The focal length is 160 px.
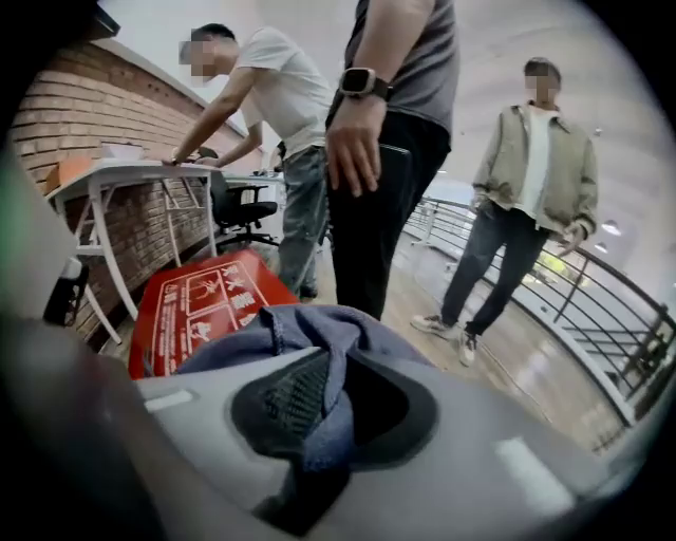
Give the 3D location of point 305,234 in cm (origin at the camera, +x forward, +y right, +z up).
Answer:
(69.3, -13.8, 15.7)

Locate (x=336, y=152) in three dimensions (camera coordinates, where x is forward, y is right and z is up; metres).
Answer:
(0.220, 0.000, 0.186)

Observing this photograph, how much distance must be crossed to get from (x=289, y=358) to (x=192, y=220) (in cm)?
193.0

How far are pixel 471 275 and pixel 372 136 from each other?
2.942 feet

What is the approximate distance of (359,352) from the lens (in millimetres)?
95

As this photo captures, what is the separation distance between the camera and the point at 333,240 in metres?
0.380

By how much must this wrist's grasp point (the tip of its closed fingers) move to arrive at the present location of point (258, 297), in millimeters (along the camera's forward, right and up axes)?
(70, -86, 19)

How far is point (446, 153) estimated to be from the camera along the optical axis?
0.268 meters

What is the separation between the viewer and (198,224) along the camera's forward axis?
135.5cm

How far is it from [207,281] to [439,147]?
19.39 inches

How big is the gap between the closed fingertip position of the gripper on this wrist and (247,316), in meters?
0.096

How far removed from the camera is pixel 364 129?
187 mm

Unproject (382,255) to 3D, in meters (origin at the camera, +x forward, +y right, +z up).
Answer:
(0.350, 0.104, 0.032)

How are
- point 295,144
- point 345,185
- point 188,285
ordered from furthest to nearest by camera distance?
point 295,144 → point 345,185 → point 188,285

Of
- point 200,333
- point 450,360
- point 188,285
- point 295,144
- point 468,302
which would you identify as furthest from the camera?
point 468,302

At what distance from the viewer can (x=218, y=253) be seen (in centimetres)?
144.1

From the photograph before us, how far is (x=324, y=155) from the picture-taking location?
545mm

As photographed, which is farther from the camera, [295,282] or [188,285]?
[295,282]

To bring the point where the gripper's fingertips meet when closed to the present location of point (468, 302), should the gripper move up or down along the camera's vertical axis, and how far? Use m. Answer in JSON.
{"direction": "down", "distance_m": 0.286}

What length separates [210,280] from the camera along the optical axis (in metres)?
0.190

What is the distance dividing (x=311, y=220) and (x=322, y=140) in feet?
1.081

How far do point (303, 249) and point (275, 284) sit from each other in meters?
0.542

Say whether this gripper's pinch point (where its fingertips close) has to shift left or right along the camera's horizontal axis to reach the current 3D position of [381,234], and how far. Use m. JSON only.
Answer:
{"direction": "right", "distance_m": 0.101}

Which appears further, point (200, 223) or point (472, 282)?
point (200, 223)

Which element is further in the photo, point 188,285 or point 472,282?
point 472,282

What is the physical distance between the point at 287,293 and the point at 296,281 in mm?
639

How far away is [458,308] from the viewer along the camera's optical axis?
2.710ft
